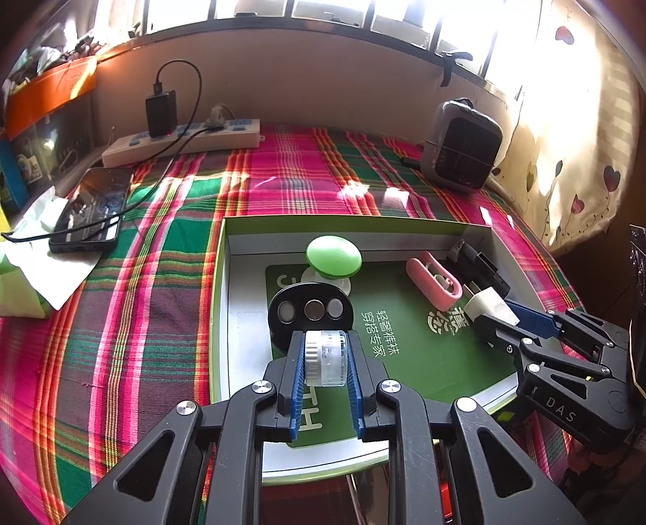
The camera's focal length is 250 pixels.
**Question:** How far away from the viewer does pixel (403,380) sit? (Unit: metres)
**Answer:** Seen from the camera, pixel (403,380) lies at a depth of 0.134 m.

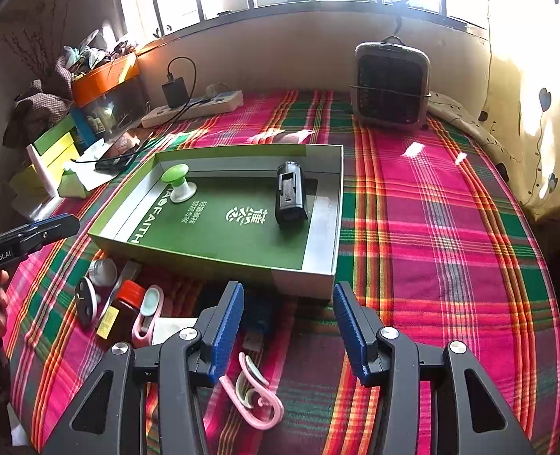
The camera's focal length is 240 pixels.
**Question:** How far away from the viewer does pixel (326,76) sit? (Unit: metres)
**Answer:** Seen from the camera, pixel (326,76) lies at a depth of 0.450 m.

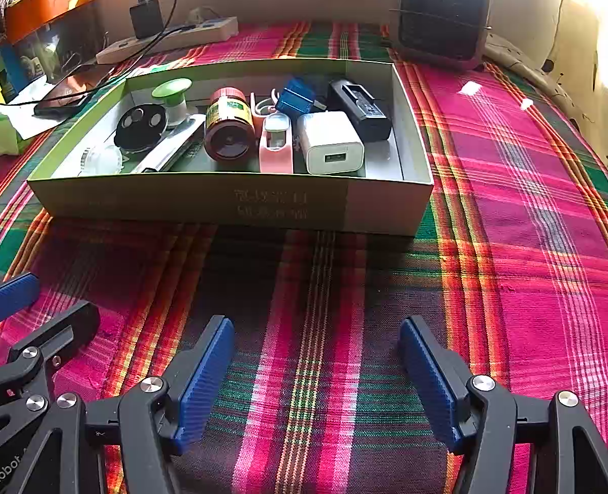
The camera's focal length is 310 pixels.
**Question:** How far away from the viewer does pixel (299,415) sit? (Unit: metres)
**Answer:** Seen from the camera, pixel (299,415) lies at a depth of 0.105 m.

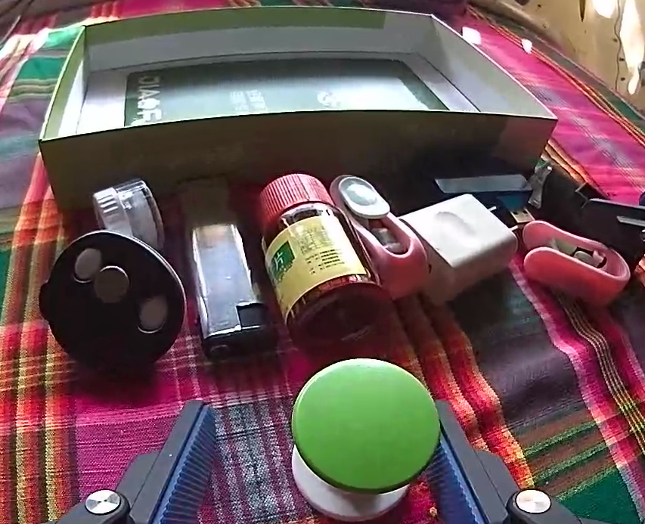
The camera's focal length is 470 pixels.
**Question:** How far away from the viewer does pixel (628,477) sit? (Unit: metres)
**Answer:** Seen from the camera, pixel (628,477) lies at a depth of 0.123 m.

